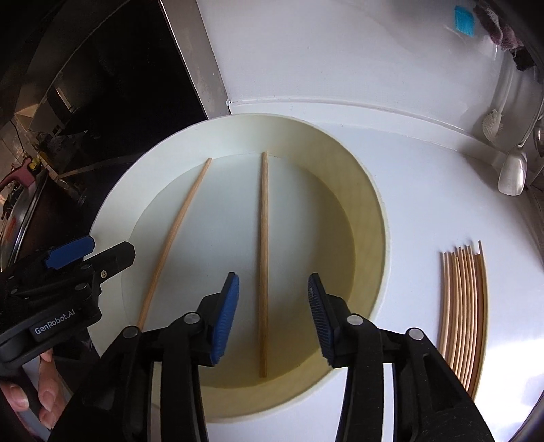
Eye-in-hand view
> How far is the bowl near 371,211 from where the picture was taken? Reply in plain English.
I'd say 14.1cm.
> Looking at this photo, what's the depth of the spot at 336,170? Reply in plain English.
Estimated at 18.3cm.
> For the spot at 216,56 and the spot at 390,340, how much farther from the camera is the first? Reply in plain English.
16.1cm more distance.
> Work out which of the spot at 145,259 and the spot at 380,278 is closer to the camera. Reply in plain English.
The spot at 380,278 is closest.
